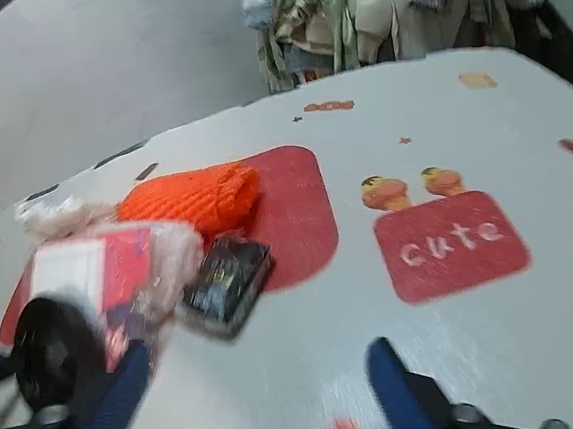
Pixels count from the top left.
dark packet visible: yes
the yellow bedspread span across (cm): no yellow bedspread visible
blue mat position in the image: not visible
